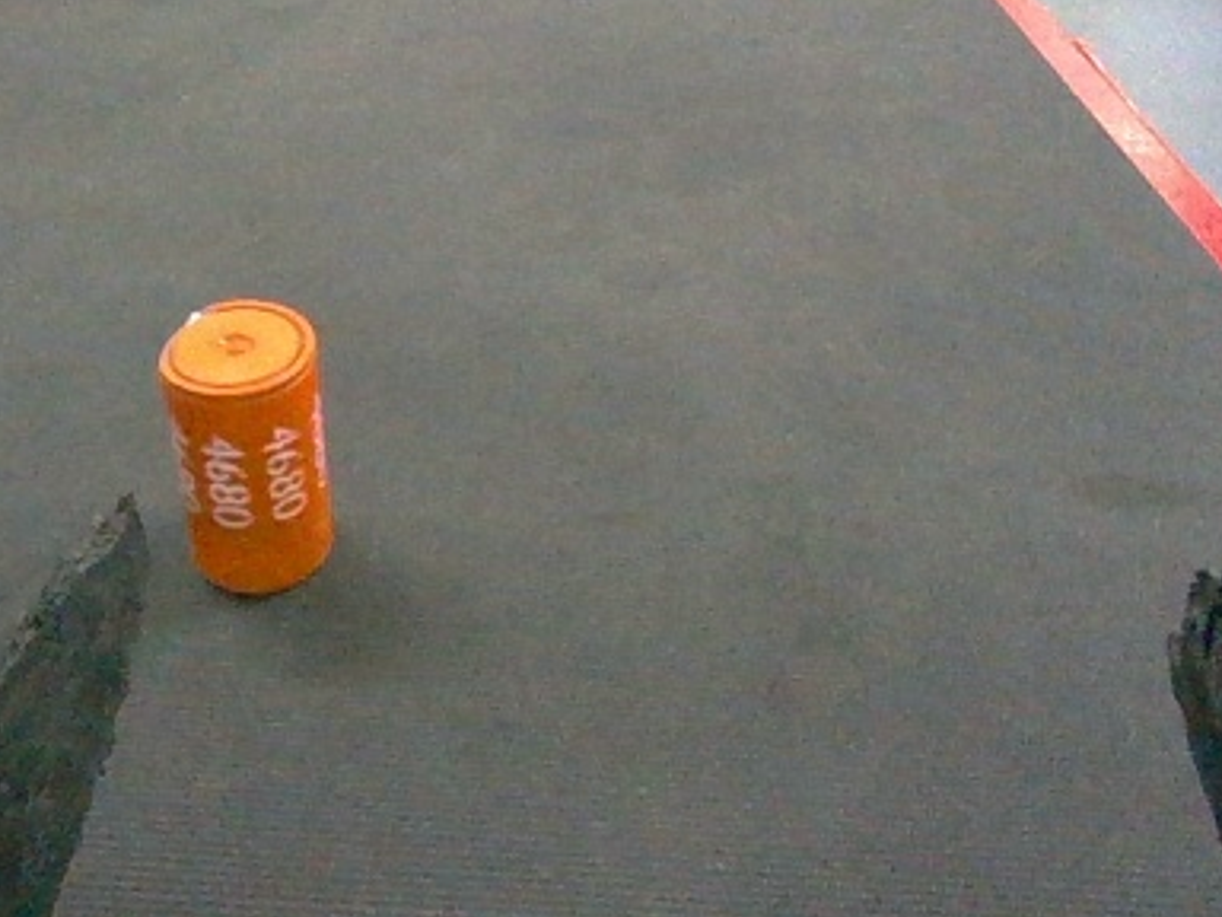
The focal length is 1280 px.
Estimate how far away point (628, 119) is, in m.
0.72
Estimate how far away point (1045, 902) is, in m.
0.32
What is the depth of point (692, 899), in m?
0.32
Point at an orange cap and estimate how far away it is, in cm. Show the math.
Position in the image: (243, 447)
Opposite edges: (233, 300), (259, 598)
Size in the image = sqrt((259 - 233)**2 + (598 - 300)**2) = 299 px
Real size ~ 9.2 cm
Depth = focal length * real size / size in the image = 1280 * 9.2 / 299 = 39.4 cm
